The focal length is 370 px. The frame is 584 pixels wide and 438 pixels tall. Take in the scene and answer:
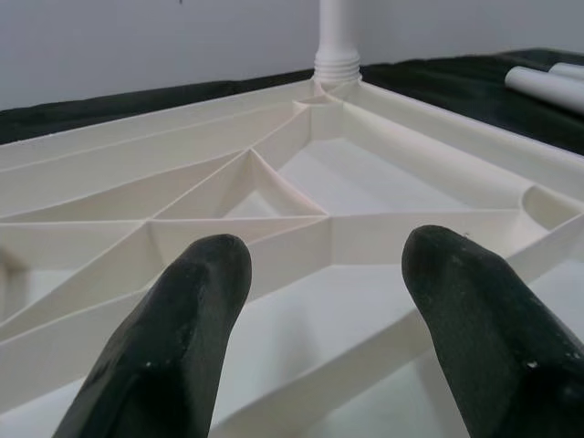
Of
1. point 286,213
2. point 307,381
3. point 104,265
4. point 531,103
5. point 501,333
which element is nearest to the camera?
point 501,333

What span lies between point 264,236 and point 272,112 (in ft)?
0.565

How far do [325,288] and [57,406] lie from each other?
129 millimetres

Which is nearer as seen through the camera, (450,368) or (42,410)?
(450,368)

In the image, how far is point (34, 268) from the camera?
215 millimetres

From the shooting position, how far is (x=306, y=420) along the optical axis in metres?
0.139

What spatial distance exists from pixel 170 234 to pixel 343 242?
0.313 ft

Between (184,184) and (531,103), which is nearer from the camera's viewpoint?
(184,184)

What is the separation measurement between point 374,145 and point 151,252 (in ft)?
0.670

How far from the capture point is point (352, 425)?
13.7 cm

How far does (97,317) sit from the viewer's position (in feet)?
0.500

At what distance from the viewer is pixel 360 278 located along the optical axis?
0.670ft

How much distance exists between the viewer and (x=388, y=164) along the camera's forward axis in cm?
31.1

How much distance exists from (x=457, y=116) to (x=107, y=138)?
0.951ft

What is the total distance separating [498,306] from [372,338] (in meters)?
0.074

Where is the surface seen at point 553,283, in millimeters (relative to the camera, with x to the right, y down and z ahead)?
(136, 35, 194)

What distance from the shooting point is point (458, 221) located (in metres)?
0.198

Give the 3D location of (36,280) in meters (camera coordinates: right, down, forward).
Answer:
(-0.149, 0.037, 0.209)

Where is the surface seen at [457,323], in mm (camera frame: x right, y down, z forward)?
(33, 22, 75)

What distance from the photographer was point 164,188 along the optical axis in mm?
253

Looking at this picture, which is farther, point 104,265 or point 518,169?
point 518,169

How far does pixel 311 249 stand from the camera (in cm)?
20.0

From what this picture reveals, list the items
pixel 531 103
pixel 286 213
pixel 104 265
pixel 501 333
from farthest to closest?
1. pixel 531 103
2. pixel 286 213
3. pixel 104 265
4. pixel 501 333
